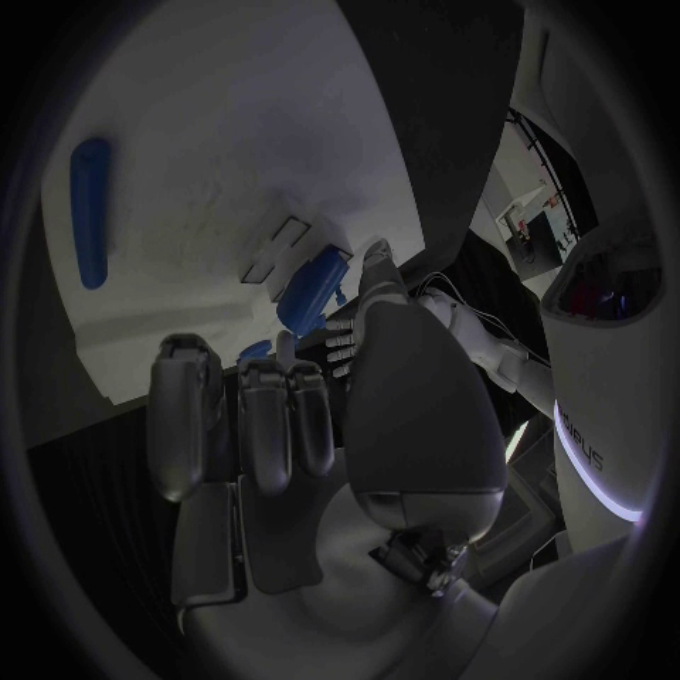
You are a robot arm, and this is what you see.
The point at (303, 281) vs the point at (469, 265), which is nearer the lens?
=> The point at (303, 281).
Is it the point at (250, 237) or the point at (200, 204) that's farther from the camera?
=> The point at (250, 237).
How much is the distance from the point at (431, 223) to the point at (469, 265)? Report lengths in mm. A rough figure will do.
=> Around 1169 millimeters.
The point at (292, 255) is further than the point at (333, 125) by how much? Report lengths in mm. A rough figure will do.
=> Around 61 millimeters.
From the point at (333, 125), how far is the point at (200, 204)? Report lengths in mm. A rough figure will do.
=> Around 68 millimeters.
